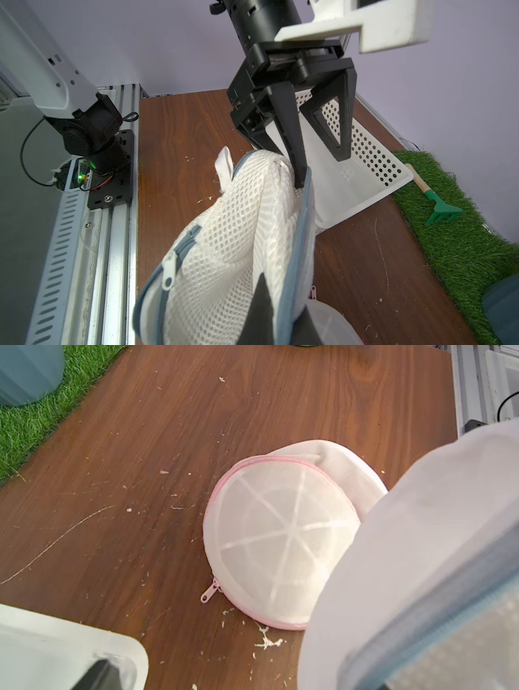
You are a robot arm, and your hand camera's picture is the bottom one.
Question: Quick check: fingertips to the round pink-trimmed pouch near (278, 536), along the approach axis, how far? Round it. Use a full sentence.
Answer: For the fingertips to be even with the round pink-trimmed pouch near (278, 536), the arm must advance 19cm.

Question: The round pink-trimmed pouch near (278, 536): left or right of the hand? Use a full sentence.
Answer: To grasp the round pink-trimmed pouch near (278, 536), the jaws have to slide right.

